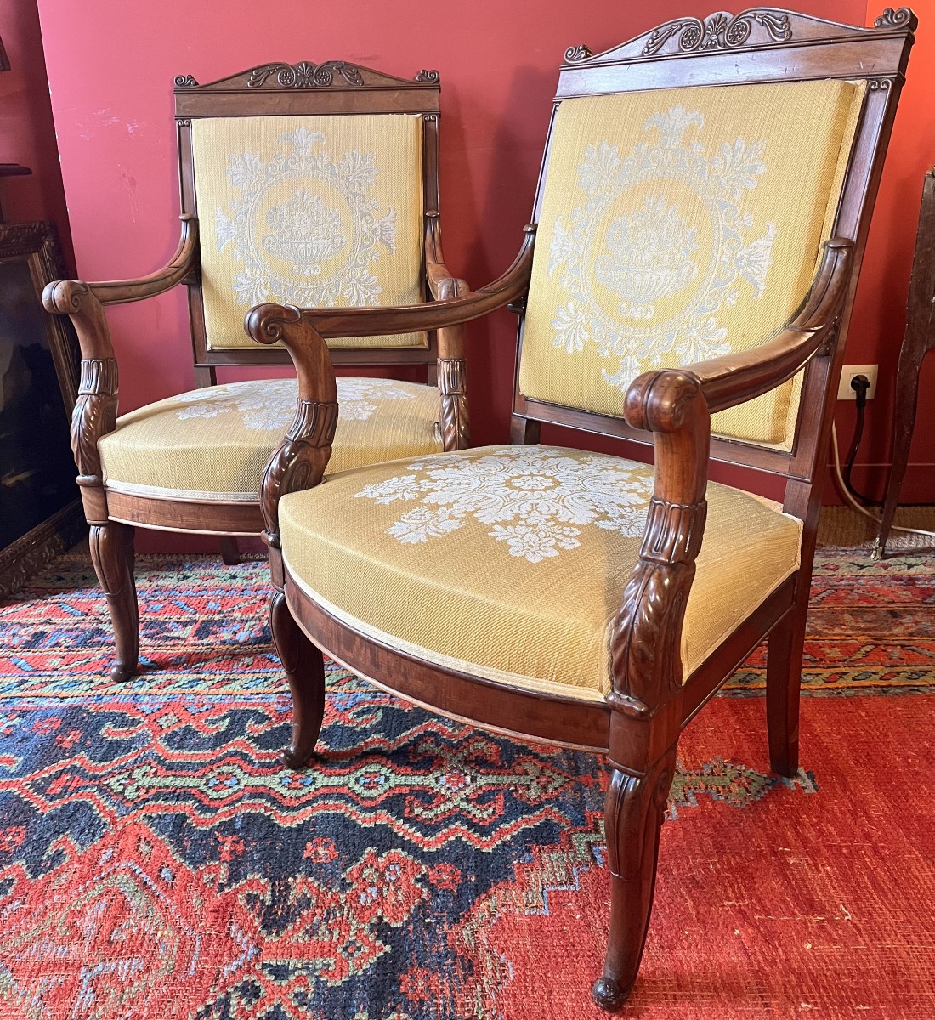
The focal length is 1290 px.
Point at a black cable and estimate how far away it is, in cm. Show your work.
Pixel: (856, 442)
Endpoints: (858, 376), (858, 499)
Apparent size = 499 − 376 = 123 px
Real size ≈ 22.5 cm
Depth = focal length × real size ÷ apparent size = 1290 × 22.5 ÷ 123 = 236.0 cm
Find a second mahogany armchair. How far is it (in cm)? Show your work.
Pixel: (248, 245)
Endpoints: (116, 678), (391, 76)
Apparent size = √((391 − 116)² + (678 − 76)²) = 662 px
Real size ≈ 98.9 cm
Depth = focal length × real size ÷ apparent size = 1290 × 98.9 ÷ 662 = 192.7 cm
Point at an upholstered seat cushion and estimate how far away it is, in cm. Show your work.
Pixel: (520, 560)
Endpoints: (284, 547), (793, 568)
Apparent size = √((793 − 284)² + (568 − 547)²) = 509 px
Real size ≈ 51.5 cm
Depth = focal length × real size ÷ apparent size = 1290 × 51.5 ÷ 509 = 130.5 cm
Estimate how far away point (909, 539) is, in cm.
230.6
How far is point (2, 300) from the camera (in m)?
2.170
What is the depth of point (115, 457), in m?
1.705
